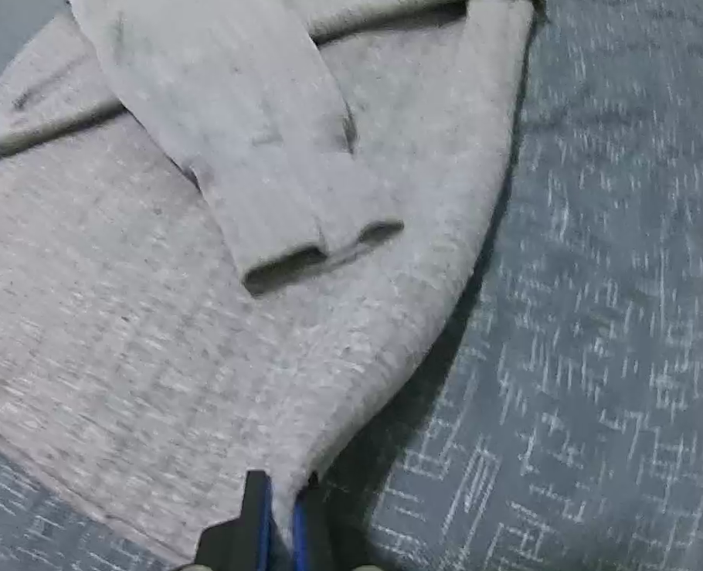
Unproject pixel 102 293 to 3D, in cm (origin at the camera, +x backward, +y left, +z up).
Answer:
(-19.2, 11.1, -0.1)

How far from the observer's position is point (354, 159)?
216 mm

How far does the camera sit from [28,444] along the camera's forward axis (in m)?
0.16

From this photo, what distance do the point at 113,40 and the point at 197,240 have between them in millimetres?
258

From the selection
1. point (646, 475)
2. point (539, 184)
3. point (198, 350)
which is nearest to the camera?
point (646, 475)

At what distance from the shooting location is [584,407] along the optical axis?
152 millimetres

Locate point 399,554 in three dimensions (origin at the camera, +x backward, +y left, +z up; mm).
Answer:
(-135, -18, -86)

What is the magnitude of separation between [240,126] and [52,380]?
0.522 feet

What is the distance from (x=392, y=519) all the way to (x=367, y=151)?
16.1cm

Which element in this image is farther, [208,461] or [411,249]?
[411,249]

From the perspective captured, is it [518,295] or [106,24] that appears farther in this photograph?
[106,24]

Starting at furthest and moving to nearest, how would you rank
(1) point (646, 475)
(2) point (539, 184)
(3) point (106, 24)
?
1. (3) point (106, 24)
2. (2) point (539, 184)
3. (1) point (646, 475)

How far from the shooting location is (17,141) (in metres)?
0.27

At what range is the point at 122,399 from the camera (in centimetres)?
16.6

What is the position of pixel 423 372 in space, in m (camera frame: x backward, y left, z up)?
(-0.168, -0.026, -0.031)

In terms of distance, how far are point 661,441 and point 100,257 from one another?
0.830ft

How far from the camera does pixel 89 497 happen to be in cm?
14.9

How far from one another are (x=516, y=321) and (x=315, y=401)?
3.34 inches

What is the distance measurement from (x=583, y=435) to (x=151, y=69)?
0.32 m

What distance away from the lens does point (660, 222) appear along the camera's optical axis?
7.49 inches

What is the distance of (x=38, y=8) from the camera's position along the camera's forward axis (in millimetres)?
451

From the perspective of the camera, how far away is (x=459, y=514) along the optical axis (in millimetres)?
140

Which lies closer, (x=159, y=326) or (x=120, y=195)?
(x=159, y=326)
